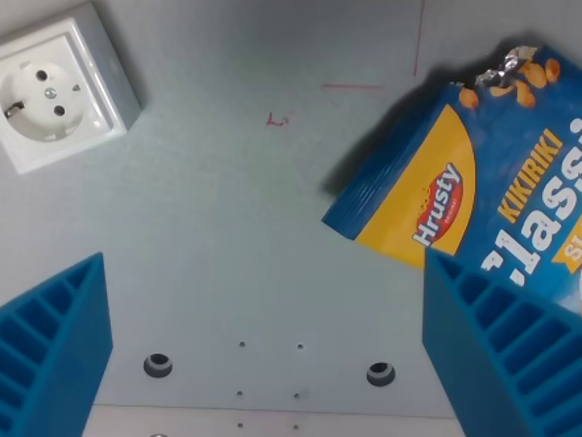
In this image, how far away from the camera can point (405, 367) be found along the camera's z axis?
516 millimetres

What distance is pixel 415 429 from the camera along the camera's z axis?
53.7 cm

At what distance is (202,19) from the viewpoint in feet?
1.376

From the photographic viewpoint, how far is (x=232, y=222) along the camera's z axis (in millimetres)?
469

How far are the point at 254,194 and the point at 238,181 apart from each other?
0.040 feet

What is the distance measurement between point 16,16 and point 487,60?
9.81 inches

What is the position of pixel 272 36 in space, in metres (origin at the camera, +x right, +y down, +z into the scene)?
(-0.010, -0.096, 0.425)

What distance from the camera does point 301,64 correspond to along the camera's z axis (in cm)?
43.2

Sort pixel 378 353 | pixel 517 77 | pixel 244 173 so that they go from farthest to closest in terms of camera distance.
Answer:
pixel 378 353
pixel 244 173
pixel 517 77

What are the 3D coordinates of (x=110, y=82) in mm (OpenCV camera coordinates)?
(-89, -67, 394)

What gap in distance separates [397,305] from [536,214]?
11.0 centimetres

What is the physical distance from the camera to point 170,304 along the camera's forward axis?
1.606 feet

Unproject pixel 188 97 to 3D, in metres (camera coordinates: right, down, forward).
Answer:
(-0.056, -0.067, 0.436)

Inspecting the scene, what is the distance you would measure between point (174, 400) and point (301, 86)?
22.3 centimetres

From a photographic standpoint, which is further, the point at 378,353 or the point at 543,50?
the point at 378,353

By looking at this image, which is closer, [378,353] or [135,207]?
[135,207]

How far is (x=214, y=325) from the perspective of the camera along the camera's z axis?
497mm

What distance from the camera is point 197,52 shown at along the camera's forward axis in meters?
0.426

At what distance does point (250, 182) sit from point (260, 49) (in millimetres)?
77

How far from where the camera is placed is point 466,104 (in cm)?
40.9

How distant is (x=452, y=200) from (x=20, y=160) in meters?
0.222

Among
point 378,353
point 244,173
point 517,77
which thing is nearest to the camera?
point 517,77

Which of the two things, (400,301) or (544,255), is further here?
(400,301)
